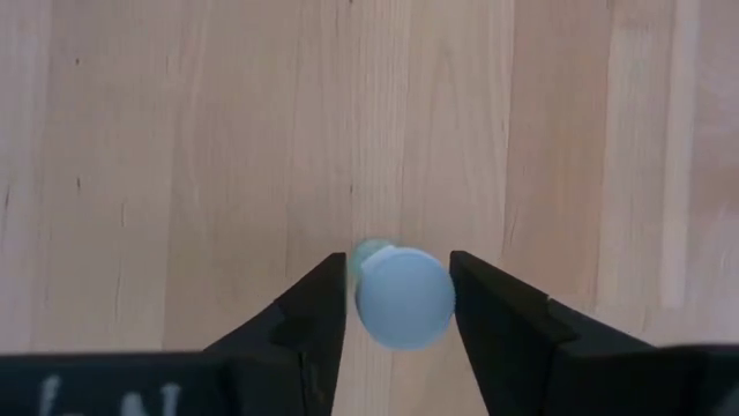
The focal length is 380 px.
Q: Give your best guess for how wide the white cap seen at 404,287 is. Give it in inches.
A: 1.0 in.
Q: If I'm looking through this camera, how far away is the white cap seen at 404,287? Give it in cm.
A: 9.6 cm.
